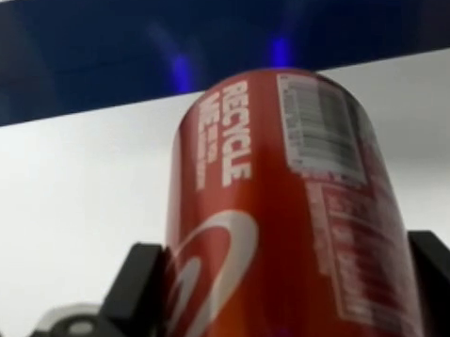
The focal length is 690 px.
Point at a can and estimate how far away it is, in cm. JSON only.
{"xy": [293, 328], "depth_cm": 11.9}
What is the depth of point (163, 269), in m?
0.155
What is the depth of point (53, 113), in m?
0.243
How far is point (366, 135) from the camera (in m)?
0.168
